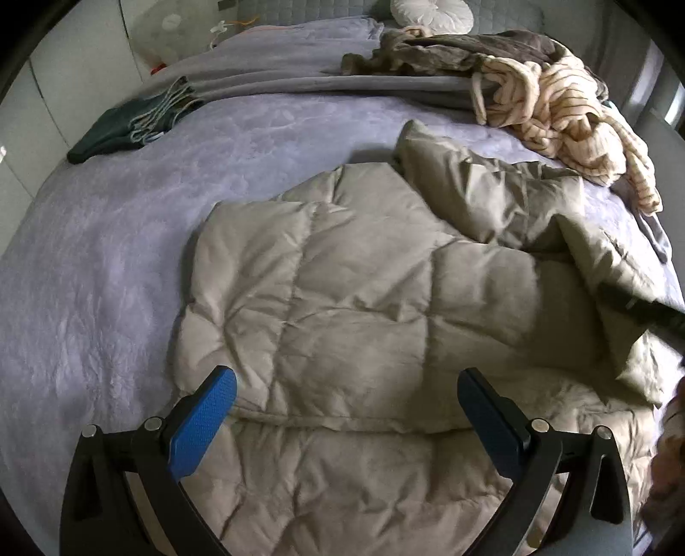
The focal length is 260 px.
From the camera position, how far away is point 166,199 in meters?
0.26

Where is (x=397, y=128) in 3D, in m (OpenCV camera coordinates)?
(0.079, -0.238, 0.333)

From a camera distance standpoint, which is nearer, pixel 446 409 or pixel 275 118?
pixel 446 409

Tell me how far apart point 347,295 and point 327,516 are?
0.15 m

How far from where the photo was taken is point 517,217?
0.21 metres

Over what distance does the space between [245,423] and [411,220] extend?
0.20m

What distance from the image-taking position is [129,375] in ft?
0.58

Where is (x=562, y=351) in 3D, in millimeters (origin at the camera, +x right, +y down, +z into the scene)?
(173, 50, 152)

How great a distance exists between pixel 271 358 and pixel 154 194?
28.4cm

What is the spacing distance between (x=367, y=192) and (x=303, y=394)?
6.65 inches

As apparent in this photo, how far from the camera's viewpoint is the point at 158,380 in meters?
0.18

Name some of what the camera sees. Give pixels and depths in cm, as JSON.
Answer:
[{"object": "quilted coat", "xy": [342, 300], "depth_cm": 17.8}]

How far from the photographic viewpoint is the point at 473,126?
367 mm

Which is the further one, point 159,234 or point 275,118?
point 275,118

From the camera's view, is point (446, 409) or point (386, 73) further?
point (386, 73)

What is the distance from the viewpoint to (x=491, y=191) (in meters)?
0.21

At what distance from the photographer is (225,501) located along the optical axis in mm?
122

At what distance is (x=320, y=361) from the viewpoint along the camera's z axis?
0.16 meters
